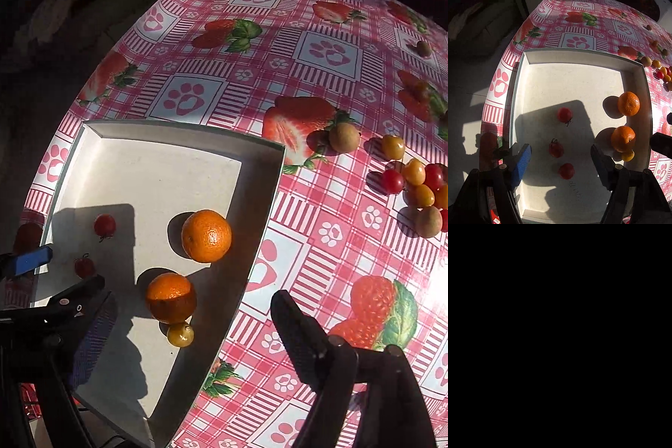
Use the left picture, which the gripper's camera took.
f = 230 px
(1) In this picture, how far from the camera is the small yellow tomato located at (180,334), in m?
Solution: 0.160 meters
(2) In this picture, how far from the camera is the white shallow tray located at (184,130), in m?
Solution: 0.178 meters
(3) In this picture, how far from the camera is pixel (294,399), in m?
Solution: 0.150 meters
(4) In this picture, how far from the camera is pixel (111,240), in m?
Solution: 0.207 meters
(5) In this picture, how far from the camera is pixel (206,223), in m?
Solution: 0.154 meters
